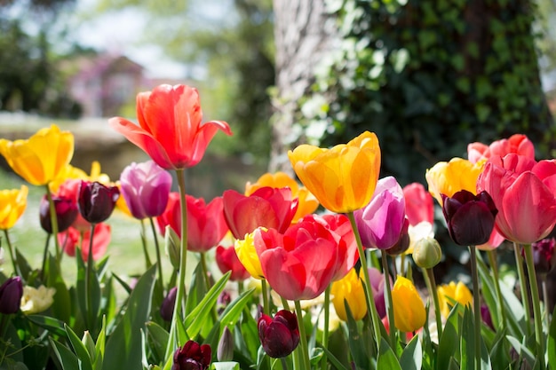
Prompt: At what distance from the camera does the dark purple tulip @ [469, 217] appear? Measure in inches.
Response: 29.3 in

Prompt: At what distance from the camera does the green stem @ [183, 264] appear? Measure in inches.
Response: 34.8 in

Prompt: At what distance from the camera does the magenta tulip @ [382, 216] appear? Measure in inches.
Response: 31.8 in

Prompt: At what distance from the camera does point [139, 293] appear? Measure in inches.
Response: 37.3 in

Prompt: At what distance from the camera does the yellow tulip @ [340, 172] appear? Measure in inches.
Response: 30.2 in

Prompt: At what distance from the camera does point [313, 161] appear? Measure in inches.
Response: 30.0 in

